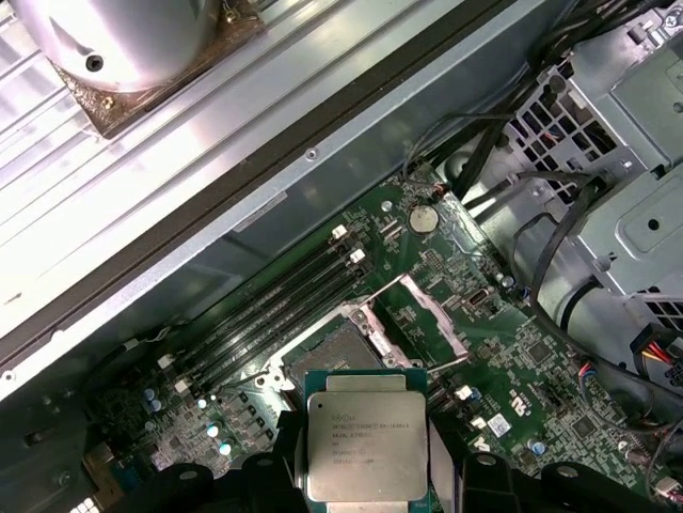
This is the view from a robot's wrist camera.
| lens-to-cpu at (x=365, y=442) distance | 14.8 centimetres |
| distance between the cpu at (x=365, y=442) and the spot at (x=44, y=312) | 12.9 centimetres |
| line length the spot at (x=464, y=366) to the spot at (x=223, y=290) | 17.7 centimetres |
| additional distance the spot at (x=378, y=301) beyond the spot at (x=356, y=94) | 14.1 centimetres |
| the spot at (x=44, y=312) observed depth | 15.7 centimetres |
